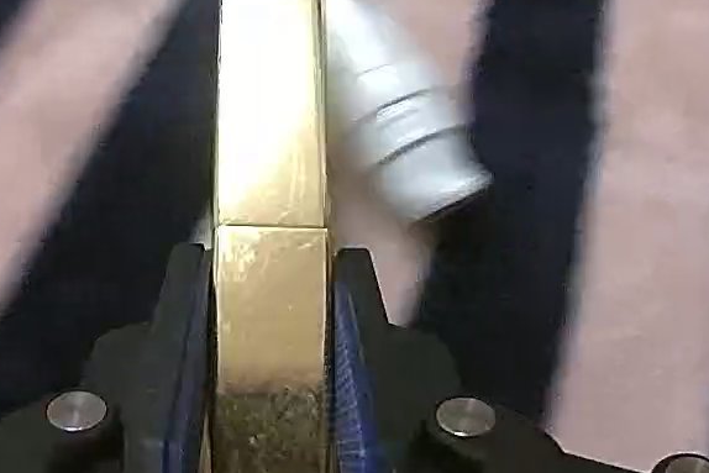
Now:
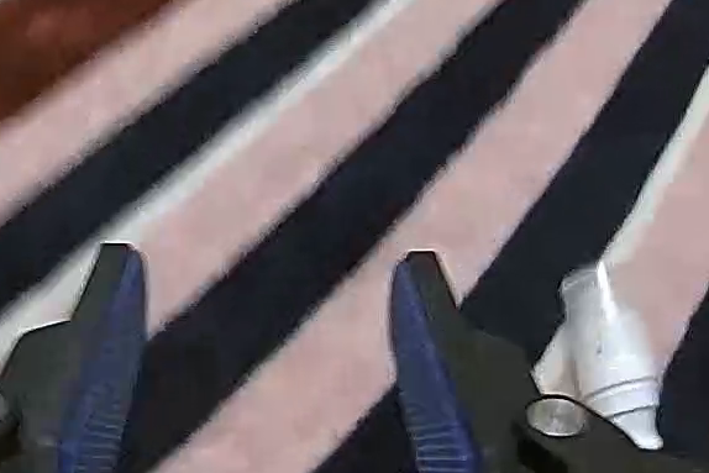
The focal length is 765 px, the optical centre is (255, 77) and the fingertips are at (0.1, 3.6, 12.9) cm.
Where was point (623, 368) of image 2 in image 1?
[397, 83]
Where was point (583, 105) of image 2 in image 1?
out of view
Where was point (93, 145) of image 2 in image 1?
out of view
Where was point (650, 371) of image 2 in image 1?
[435, 81]
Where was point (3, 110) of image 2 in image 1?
out of view
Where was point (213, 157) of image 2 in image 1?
out of view
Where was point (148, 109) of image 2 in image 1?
out of view
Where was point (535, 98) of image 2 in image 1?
out of view
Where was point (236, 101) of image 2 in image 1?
out of view
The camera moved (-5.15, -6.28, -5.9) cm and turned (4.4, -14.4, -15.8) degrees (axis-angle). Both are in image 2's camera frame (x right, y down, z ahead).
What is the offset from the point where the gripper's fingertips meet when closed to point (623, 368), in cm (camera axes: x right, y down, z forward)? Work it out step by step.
Same point in image 1: (397, 83)
Lens distortion: too large to triangulate
Depth by eye ≈ 19.3 cm
Right of the camera ≈ 10.8 cm
Down from the camera ≈ 8.5 cm
From the fingertips = (right, down, depth) - fingertips = (10.8, 8.5, 19.3) - (0.1, 3.6, 12.9) = (10.7, 4.9, 6.4) cm
Between the fingers? no
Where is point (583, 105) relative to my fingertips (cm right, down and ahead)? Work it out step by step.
Same point in image 1: out of view, so can't triangulate
Depth by eye ≈ 28.4 cm
Right of the camera ≈ 13.0 cm
Down from the camera ≈ 1.1 cm
From the fingertips = (right, down, depth) - fingertips = (13.0, 1.1, 28.4) - (0.1, 3.6, 12.9) = (12.9, -2.5, 15.5) cm
Between the fingers? no
